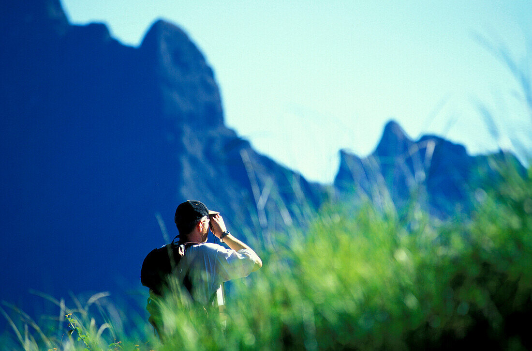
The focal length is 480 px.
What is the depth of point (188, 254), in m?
2.67
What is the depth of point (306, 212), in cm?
179.9
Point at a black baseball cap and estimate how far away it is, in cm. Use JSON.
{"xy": [191, 211], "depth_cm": 284.2}
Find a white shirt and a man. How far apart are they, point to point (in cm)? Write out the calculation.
White shirt: at (214, 267), depth: about 266.7 cm
Man: at (208, 255), depth: about 267.6 cm
Difference across the image: about 7.7 cm
Depth difference = 267.6 - 266.7 = 0.9 cm
Total distance = sqrt(difference across the image^2 + depth difference^2) = sqrt(7.7^2 + 0.9^2) = 7.8 cm
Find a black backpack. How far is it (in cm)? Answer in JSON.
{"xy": [164, 267], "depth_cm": 253.9}
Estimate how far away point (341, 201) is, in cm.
184.7
